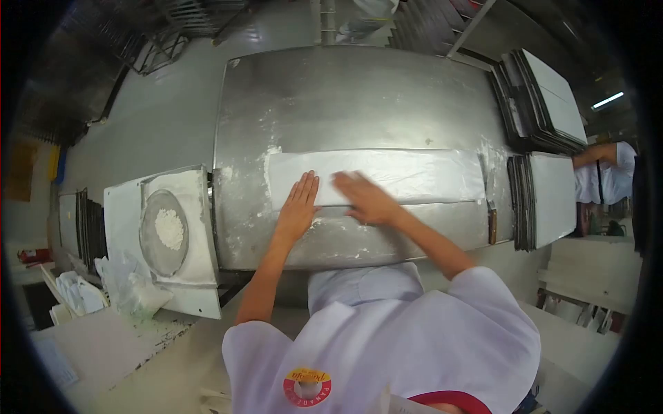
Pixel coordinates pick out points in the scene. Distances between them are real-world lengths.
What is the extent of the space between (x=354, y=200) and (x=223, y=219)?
0.352 metres

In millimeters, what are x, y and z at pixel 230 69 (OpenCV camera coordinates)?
(-326, -459, 561)

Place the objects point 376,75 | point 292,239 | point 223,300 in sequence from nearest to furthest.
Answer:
point 292,239 → point 376,75 → point 223,300

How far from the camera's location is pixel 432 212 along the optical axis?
53.0cm

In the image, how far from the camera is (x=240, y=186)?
53.5cm

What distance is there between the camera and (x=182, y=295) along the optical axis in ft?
1.629

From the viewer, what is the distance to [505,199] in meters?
0.523

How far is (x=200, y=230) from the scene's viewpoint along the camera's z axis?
52.0 cm

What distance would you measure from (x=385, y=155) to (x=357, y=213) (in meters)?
0.167

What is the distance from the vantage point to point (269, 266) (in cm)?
41.3

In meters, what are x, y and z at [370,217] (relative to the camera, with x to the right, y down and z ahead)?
(0.105, 0.032, 0.495)

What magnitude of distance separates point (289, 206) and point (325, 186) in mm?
99

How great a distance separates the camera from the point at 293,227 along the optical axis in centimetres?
47.1

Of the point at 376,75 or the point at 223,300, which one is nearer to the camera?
the point at 376,75

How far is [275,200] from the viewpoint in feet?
1.744

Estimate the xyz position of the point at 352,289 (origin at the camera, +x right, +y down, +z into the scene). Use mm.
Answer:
(63, 206, 475)

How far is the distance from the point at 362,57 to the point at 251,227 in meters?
0.584

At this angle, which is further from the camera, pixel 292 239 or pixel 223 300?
pixel 223 300

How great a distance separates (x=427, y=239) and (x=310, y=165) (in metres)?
0.328

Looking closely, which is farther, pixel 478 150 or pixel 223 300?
pixel 223 300

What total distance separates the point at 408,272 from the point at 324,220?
0.270 metres

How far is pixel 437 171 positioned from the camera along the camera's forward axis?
513 millimetres

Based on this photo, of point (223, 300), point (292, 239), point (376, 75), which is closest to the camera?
point (292, 239)
